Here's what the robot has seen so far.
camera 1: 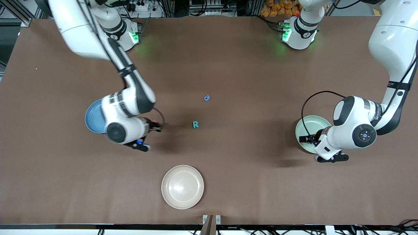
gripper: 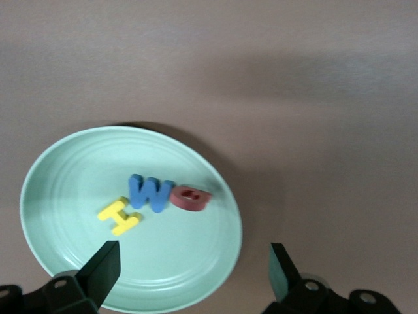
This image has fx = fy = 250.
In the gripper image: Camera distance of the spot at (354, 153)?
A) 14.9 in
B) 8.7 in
B) 8.7 in

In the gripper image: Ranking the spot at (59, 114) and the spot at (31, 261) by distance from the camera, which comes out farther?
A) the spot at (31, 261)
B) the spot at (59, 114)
A) the spot at (31, 261)

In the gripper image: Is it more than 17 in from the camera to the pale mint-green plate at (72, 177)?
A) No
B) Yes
A) No

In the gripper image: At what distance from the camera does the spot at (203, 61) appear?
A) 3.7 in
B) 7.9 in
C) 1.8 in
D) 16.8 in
B) 7.9 in

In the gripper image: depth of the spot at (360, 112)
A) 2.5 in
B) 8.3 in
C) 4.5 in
B) 8.3 in

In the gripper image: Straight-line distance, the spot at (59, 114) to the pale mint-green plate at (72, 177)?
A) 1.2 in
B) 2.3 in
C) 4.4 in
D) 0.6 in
B) 2.3 in

